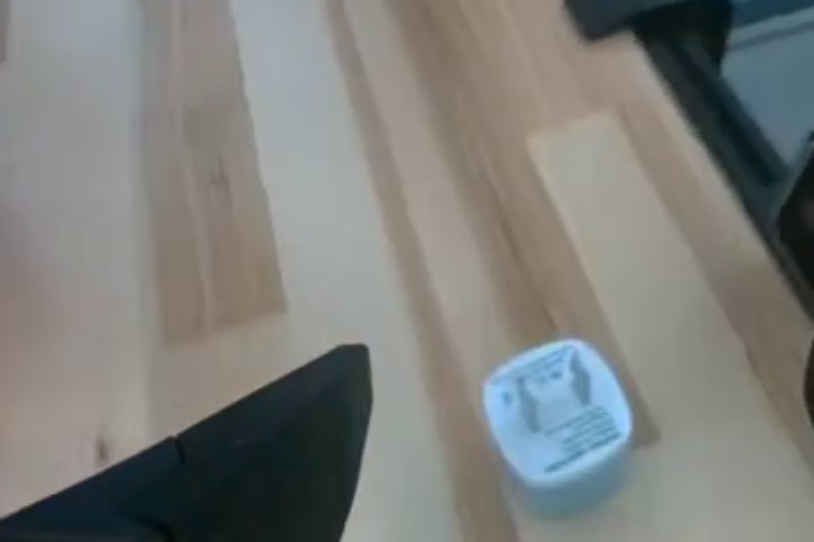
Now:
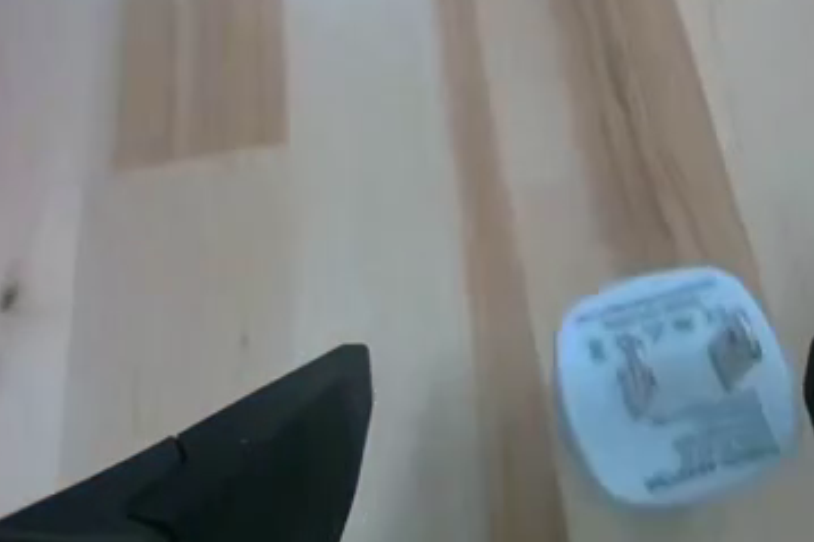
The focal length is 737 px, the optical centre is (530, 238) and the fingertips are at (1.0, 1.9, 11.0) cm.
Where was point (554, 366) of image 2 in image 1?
[485, 411]
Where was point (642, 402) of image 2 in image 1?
[538, 421]
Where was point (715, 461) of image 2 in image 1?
[585, 449]
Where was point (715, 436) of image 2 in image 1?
[583, 435]
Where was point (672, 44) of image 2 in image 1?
[540, 204]
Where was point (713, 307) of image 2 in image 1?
[571, 360]
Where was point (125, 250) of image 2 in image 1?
[183, 400]
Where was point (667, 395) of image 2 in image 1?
[552, 415]
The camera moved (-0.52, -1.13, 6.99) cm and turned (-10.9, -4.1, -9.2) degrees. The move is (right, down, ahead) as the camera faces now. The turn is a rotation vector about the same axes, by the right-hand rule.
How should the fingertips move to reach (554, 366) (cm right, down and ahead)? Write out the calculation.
Match in image 1: (485, 411)
Lens distortion: small
With the camera's turn undone = (485, 411) rotated by (10.9, 4.1, 9.2) degrees = (523, 263)
Parallax in y = 263 - 366 = -103 px
Pixels from centre = 263 - 238 = 25 px
Depth = (focal length · move down - pixels from centre · move ahead) / parallax = (737 · (-1.13) - 25 · 6.99) / (-103) = (-832.81 - 174.75) / (-103) = -1007.56 / (-103) = 9.8 cm
Right of the camera = (x - centre x) · depth / focal length = (554 - 530) · 9.8 / 737 = 0.3 cm
Down from the camera = (y - centre y) · depth / focal length = (366 - 238) · 9.8 / 737 = 1.7 cm
From the fingertips = (right, down, depth) - fingertips = (0.3, 1.7, 9.8) - (1.0, 1.9, 11.0) = (-0.7, -0.2, -1.2) cm
Between the fingers? yes
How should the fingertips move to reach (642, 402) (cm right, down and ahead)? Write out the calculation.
Match in image 1: (538, 421)
Lens distortion: small
With the camera's turn undone = (538, 421) rotated by (10.9, 4.1, 9.2) degrees = (572, 281)
Parallax in y = 281 - 402 = -121 px
Pixels from centre = 281 - 238 = 43 px
Depth = (focal length · move down - pixels from centre · move ahead) / parallax = (737 · (-1.13) - 43 · 6.99) / (-121) = (-832.81 - 300.57) / (-121) = -1133.38 / (-121) = 9.4 cm
Right of the camera = (x - centre x) · depth / focal length = (642 - 530) · 9.4 / 737 = 1.4 cm
Down from the camera = (y - centre y) · depth / focal length = (402 - 238) · 9.4 / 737 = 2.1 cm
From the fingertips = (right, down, depth) - fingertips = (1.4, 2.1, 9.4) - (1.0, 1.9, 11.0) = (0.4, 0.2, -1.6) cm
Between the fingers? yes
